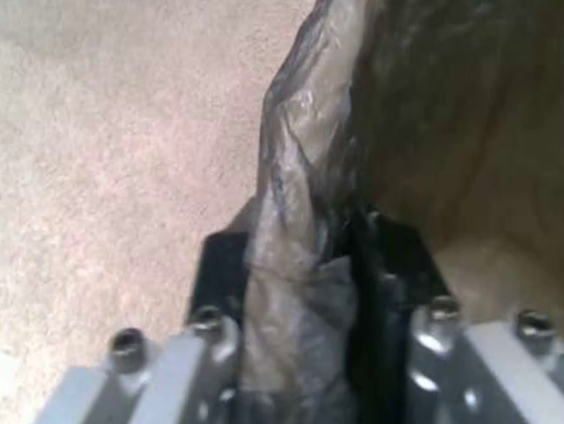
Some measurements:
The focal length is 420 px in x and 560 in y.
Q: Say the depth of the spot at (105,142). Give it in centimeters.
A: The depth is 39.9 cm.
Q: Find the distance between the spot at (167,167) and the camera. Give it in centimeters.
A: Its depth is about 39.0 cm.
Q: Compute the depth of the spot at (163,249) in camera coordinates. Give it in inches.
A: 14.2 in from the camera.
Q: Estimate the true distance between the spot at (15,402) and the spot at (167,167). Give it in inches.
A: The distance is about 7.4 in.
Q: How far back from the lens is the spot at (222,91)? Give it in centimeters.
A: About 42.2 cm from the camera.
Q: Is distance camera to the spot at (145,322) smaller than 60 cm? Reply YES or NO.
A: YES
